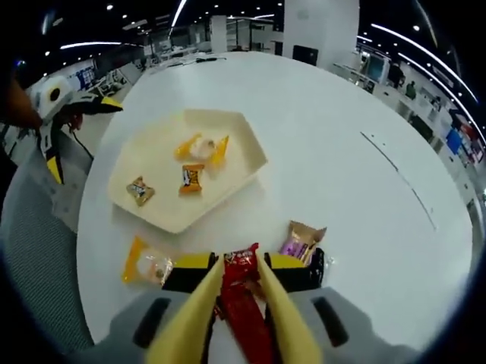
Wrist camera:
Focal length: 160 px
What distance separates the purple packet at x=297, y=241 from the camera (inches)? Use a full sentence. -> The purple packet at x=297, y=241 sits 5.3 in from the camera.
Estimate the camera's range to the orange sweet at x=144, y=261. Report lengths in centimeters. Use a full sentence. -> The distance from the camera to the orange sweet at x=144, y=261 is 11.3 cm.
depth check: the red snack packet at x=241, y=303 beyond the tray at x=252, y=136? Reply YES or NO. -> NO
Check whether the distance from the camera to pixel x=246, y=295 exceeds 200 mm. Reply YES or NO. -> NO
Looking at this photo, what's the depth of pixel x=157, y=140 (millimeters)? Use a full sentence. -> In this image, the depth of pixel x=157, y=140 is roughly 241 mm.
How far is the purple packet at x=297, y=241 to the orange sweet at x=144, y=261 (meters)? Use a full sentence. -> The real-world distance between the purple packet at x=297, y=241 and the orange sweet at x=144, y=261 is approximately 0.142 m.
